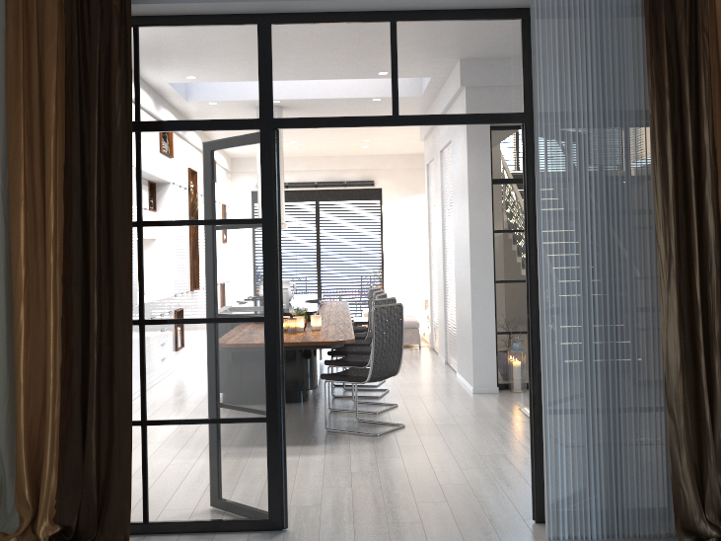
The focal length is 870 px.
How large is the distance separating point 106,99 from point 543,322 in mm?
2413

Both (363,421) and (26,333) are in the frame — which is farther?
(363,421)

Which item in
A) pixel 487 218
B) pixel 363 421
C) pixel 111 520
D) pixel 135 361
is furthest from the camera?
pixel 487 218

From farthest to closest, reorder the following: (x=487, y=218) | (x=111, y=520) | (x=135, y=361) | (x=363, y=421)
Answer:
(x=487, y=218)
(x=363, y=421)
(x=135, y=361)
(x=111, y=520)

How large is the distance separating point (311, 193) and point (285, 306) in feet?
28.9

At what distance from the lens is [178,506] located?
4.59 m

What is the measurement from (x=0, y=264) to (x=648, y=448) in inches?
130

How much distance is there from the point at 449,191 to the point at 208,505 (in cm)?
655

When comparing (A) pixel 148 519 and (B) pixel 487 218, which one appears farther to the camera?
(B) pixel 487 218

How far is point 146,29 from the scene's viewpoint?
454 cm

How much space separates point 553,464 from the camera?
436cm

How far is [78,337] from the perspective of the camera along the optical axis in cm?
423

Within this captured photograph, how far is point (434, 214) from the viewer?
12.2m

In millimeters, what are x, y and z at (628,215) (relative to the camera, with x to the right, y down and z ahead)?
(1337, -274, 4366)

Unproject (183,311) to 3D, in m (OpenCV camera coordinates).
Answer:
(-0.92, 0.21, 4.57)

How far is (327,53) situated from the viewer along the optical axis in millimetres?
4564

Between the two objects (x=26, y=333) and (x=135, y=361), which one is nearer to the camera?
(x=26, y=333)

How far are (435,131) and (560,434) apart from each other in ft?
25.0

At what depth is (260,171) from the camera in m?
4.55

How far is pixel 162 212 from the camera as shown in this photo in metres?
4.56

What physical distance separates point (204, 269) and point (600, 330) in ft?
6.69

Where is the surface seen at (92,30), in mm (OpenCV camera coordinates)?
(-1303, -1166, 4193)

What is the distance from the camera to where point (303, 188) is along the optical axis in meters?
17.1
